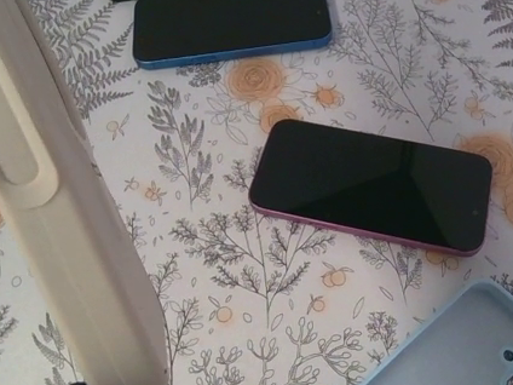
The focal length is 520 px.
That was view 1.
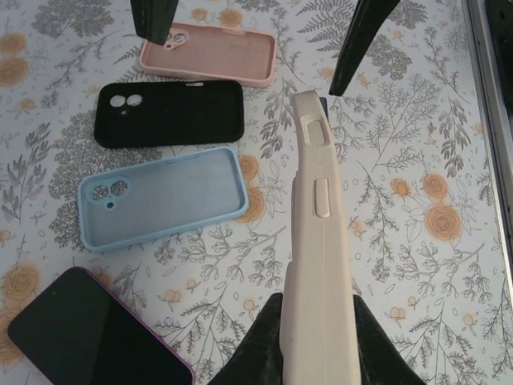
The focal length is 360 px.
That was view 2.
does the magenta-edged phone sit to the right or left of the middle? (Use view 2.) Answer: left
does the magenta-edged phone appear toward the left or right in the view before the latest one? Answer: right
